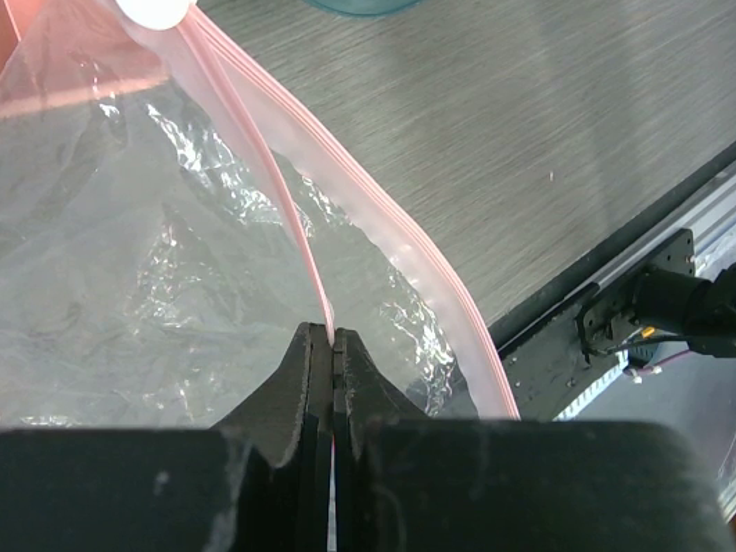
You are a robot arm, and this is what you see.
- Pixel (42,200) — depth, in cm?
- approx. 26.9 centimeters
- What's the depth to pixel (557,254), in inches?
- approx. 20.5 inches
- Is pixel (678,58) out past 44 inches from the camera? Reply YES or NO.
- NO
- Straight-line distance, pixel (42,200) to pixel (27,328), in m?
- approx. 0.071 meters
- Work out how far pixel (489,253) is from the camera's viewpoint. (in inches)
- approx. 18.4 inches
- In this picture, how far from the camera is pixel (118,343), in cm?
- approx. 30.6 centimeters
